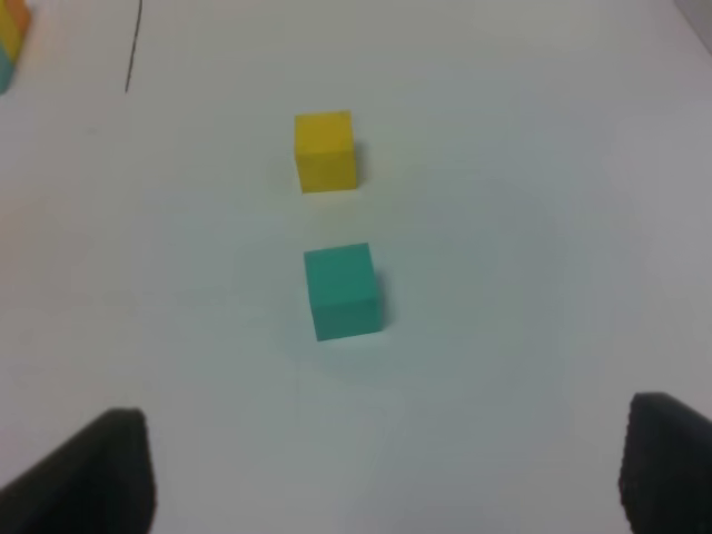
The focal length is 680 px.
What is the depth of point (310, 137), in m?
0.46
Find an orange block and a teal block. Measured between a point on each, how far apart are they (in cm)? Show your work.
Orange block: at (20, 17), depth: about 61.6 cm
Teal block: at (345, 295), depth: about 38.3 cm
Difference across the image: about 38.3 cm
Depth difference = 61.6 - 38.3 = 23.3 cm
Total distance = sqrt(difference across the image^2 + depth difference^2) = sqrt(38.3^2 + 23.3^2) = 44.8 cm
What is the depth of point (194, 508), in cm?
34.8
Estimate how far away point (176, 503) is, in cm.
34.9
